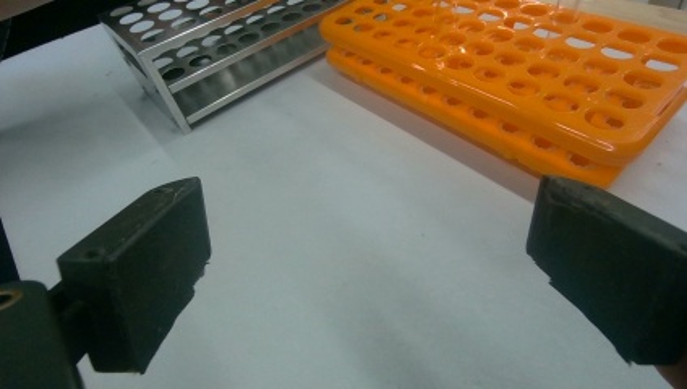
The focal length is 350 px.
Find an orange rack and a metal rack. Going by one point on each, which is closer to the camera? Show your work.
Orange rack: at (556, 85), depth ≈ 20.1 cm
Metal rack: at (206, 47), depth ≈ 29.2 cm
Compare the depths: 20.1 < 29.2
Closer: orange rack
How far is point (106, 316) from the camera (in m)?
0.06
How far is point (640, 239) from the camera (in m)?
0.06
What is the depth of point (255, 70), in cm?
30.8
